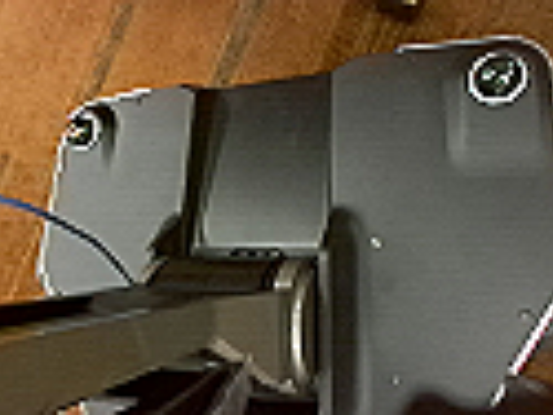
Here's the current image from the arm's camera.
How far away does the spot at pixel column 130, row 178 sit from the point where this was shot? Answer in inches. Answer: From the lens, the spot at pixel column 130, row 178 is about 21.9 inches away.
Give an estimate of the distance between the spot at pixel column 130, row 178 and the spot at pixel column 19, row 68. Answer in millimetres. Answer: distance from the spot at pixel column 130, row 178 to the spot at pixel column 19, row 68 is roughly 775 millimetres
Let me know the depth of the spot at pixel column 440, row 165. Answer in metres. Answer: From the lens, the spot at pixel column 440, row 165 is about 0.397 metres away.
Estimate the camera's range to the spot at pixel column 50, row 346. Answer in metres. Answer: Measured from the camera, the spot at pixel column 50, row 346 is 0.176 metres away.
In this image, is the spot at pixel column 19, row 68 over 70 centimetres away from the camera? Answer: yep
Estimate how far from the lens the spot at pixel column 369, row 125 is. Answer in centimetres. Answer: Relative to the camera, the spot at pixel column 369, row 125 sits at a depth of 43.1 centimetres.
